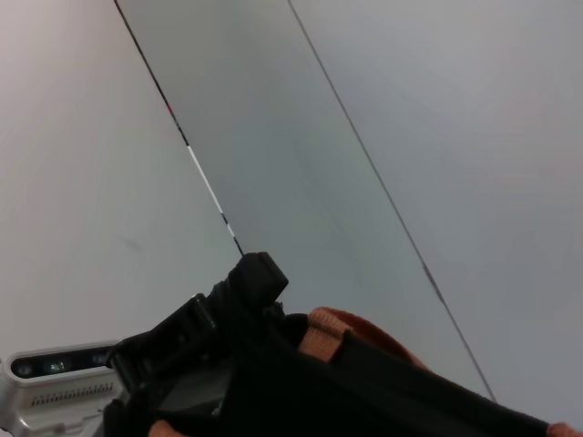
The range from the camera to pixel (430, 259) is 25 in.
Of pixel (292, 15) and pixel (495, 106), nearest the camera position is pixel (495, 106).
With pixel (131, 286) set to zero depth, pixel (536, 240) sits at -14 in.
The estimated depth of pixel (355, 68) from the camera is 25 in.
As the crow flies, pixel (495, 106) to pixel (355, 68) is 7 in.
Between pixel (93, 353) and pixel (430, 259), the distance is 16 in.
